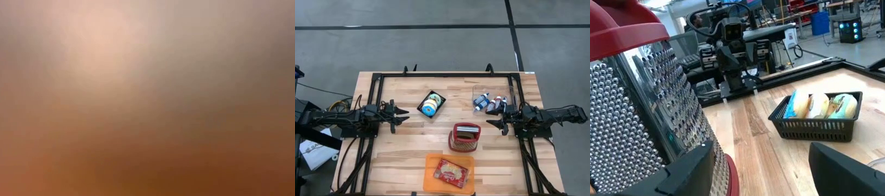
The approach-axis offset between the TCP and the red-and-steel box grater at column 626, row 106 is 0.052 meters.
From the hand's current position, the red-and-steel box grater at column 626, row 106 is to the left.
